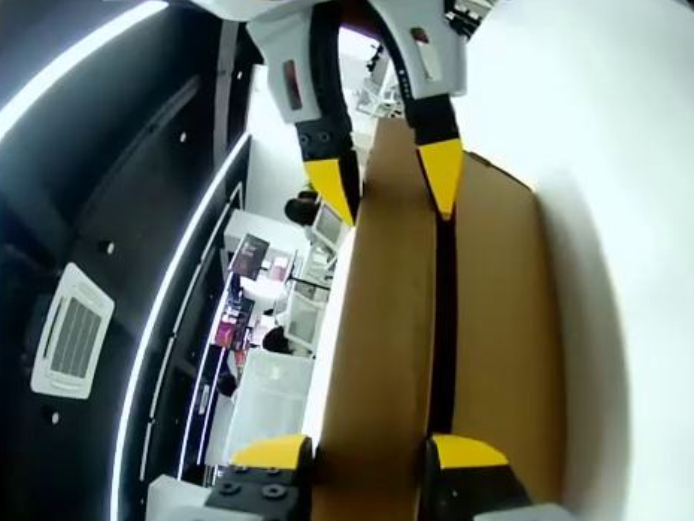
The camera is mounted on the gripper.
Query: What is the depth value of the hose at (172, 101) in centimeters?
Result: This photo doesn't show any hose.
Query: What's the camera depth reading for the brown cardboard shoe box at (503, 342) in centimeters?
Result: 15 cm
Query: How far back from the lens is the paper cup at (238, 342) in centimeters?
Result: I don't see a paper cup.
